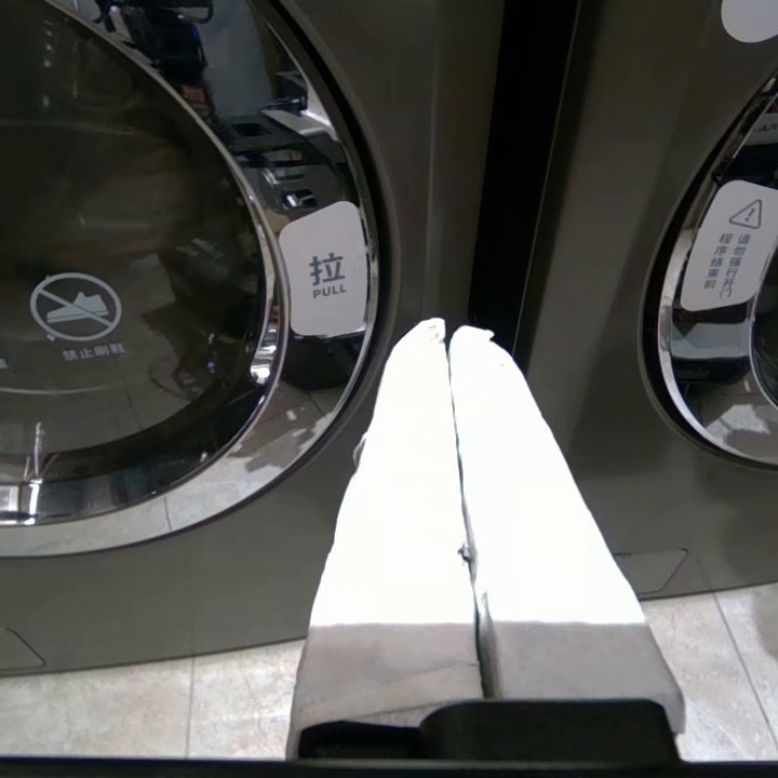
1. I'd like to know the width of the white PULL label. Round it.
5 centimeters.
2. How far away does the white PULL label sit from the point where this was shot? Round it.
44 centimeters.
